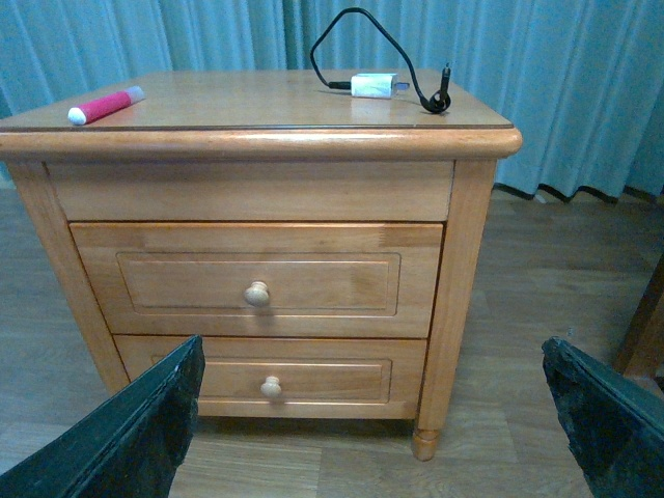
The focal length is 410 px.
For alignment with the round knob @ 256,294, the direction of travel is left.
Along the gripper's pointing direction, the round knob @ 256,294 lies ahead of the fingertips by 0.265 m.
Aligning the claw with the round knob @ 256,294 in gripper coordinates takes 0.085 m left and 0.174 m down.
